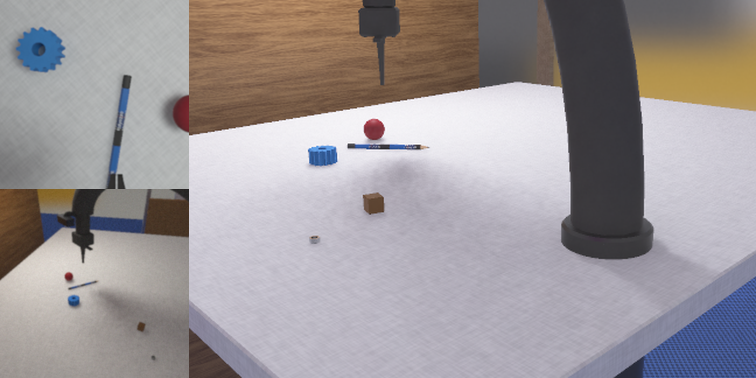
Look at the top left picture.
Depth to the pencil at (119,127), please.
Roughly 24.8 centimeters.
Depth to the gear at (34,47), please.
Roughly 24.2 centimeters.
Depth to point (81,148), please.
Roughly 26.0 centimeters.
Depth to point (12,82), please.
Roughly 26.2 centimeters.
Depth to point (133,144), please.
Roughly 25.5 centimeters.
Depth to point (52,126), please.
Roughly 26.1 centimeters.
